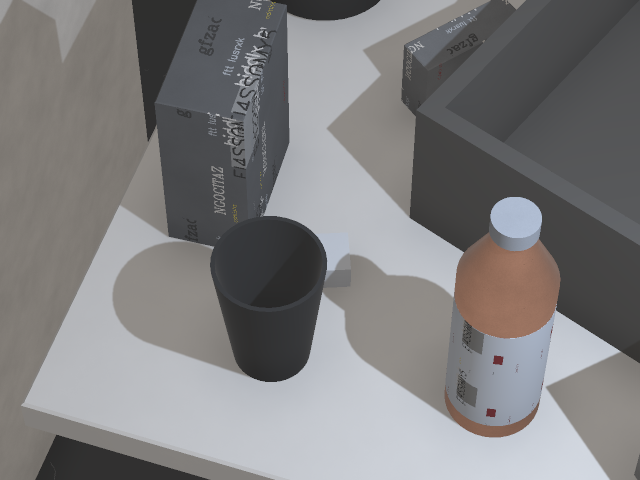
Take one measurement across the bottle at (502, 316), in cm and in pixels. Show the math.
True span ≈ 6.2 cm
Opposite edges: (452, 311), (553, 322)
Apparent span = √((553 − 452)² + (322 − 311)²) = 102 px
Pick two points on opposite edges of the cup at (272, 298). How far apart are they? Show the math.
True span ≈ 7.0 cm
Opposite edges: (215, 287), (318, 308)
Apparent span = √((318 − 215)² + (308 − 287)²) = 105 px
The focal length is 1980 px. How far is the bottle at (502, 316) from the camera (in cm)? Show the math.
Depth = focal length × true span / apparent span = 1980 × 6.2 / 102 = 120.4 cm
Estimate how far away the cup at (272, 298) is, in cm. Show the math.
Depth = focal length × true span / apparent span = 1980 × 7.0 / 105 = 132.0 cm
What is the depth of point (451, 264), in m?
1.38
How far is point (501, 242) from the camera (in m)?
1.15
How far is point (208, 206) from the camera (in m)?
1.35
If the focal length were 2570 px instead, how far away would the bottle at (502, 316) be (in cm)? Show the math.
Depth = focal length × true span / apparent span = 2570 × 6.2 / 102 = 156.2 cm
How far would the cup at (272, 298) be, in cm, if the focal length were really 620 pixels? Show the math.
Depth = focal length × true span / apparent span = 620 × 7.0 / 105 = 41.3 cm
